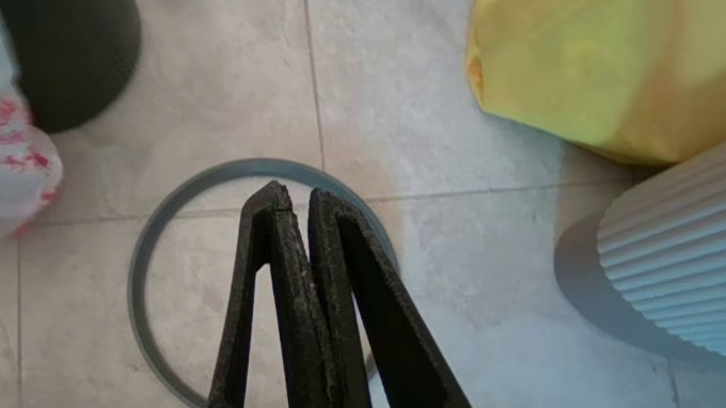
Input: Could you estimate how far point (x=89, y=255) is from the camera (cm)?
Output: 63.1
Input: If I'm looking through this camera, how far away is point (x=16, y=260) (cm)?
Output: 62.0
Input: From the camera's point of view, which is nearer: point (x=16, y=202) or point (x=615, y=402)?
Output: point (x=16, y=202)
